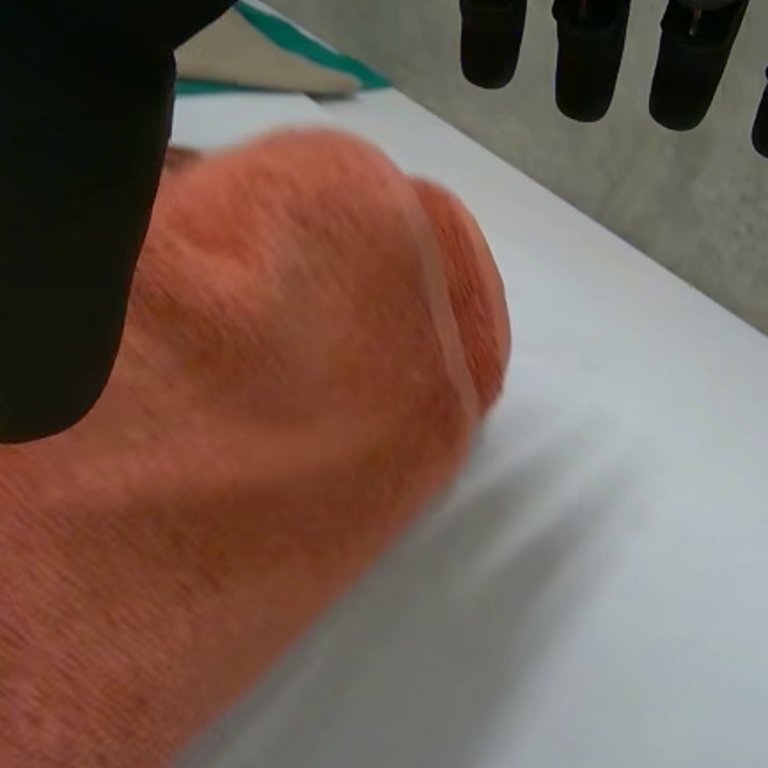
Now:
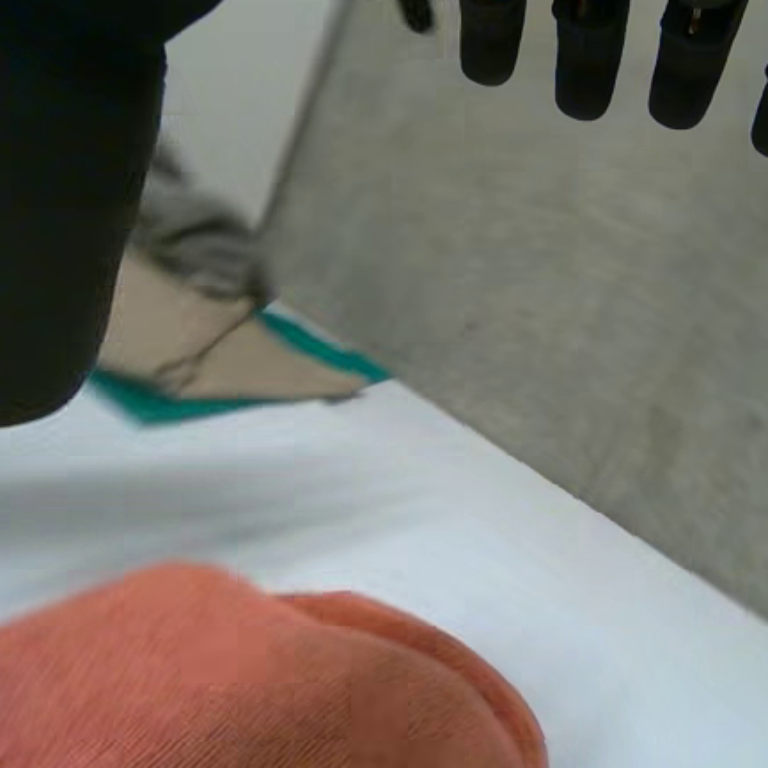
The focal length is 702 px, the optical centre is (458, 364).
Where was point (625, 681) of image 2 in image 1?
[621, 376]
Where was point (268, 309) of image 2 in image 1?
[252, 7]
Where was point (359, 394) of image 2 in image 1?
[354, 98]
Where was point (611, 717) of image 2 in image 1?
[602, 405]
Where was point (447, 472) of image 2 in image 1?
[448, 178]
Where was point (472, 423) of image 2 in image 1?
[481, 138]
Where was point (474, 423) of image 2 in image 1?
[483, 137]
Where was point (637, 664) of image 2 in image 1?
[637, 363]
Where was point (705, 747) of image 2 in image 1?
[697, 437]
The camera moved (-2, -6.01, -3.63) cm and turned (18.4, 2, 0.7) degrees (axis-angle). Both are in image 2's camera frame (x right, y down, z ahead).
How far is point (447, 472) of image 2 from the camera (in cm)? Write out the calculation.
Match in image 1: (448, 178)
Lens distortion: small
With the camera's turn undone = (448, 178) rotated by (-18.4, -2, -0.7) degrees = (423, 408)
Parallax in y = 408 - 472 = -64 px
Pixels from centre = 408 - 364 = 44 px
Depth = (focal length × move down - pixels from centre × move ahead) / parallax = (702 × (-6.01) - 44 × (-3.63)) / (-64) = (-4219.02 - (-159.72)) / (-64) = -4059.3 / (-64) = 63.4 cm
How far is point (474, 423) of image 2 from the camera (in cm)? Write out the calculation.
Match in image 1: (483, 137)
Lens distortion: small
With the camera's turn undone = (483, 137) rotated by (-18.4, -2, -0.7) degrees = (456, 370)
Parallax in y = 370 - 423 = -53 px
Pixels from centre = 370 - 364 = 6 px
Depth = (focal length × move down - pixels from centre × move ahead) / parallax = (702 × (-6.01) - 6 × (-3.63)) / (-53) = (-4219.02 - (-21.78)) / (-53) = -4197.24 / (-53) = 79.2 cm
